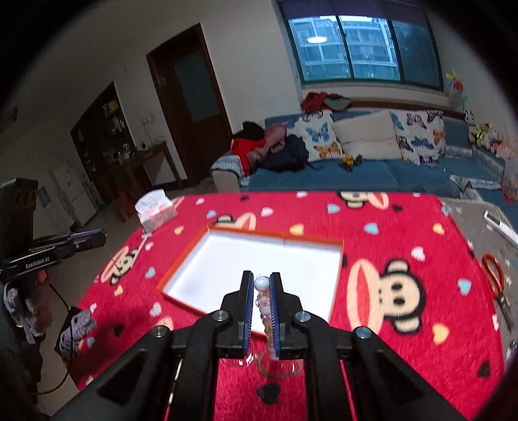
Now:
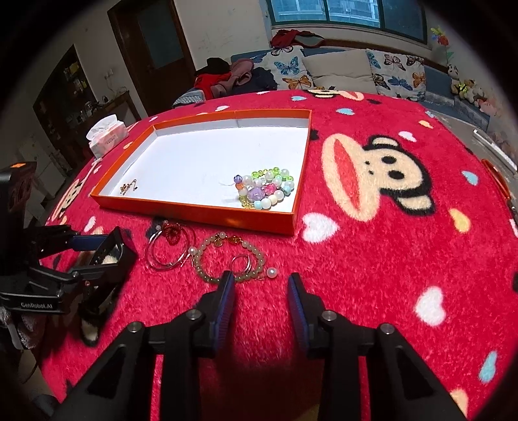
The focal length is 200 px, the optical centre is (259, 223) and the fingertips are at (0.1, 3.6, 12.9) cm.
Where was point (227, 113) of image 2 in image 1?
[275, 234]
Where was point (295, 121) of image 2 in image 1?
[330, 246]
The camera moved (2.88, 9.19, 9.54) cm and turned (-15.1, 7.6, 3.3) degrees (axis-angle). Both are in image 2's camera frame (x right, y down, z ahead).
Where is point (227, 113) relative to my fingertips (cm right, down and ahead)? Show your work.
Match in image 1: (275, 234)
Lens distortion: too large to triangulate
Depth ≈ 27.6 cm
Right of the camera ≈ -5.1 cm
Down from the camera ≈ -17.3 cm
Offset = (right, down, depth) - fingertips = (-5.1, -17.3, 27.6) - (0.1, 3.6, 12.9) = (-5.2, -20.9, 14.7) cm
If I closed now, would that point be between the fingertips? no
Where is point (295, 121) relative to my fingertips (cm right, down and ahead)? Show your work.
Match in image 1: (330, 246)
Lens distortion: too large to triangulate
Depth ≈ 25.6 cm
Right of the camera ≈ 5.1 cm
Down from the camera ≈ -14.7 cm
Offset = (right, down, depth) - fingertips = (5.1, -14.7, 25.6) - (0.1, 3.6, 12.9) = (5.0, -18.3, 12.7) cm
If I closed now, would that point be between the fingertips? no
